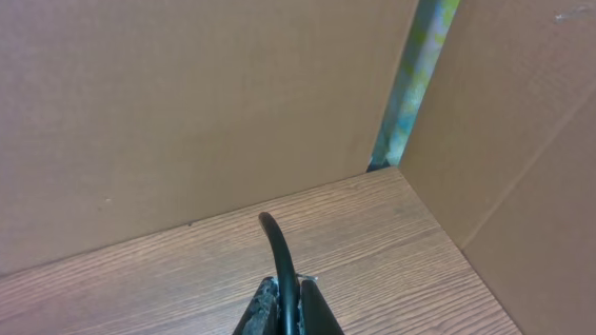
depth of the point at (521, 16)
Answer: 40.6 cm
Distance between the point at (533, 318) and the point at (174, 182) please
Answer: 57.7 cm
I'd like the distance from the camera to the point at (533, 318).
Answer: 48.8 cm
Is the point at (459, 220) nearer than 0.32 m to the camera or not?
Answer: nope
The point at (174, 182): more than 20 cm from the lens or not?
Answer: yep
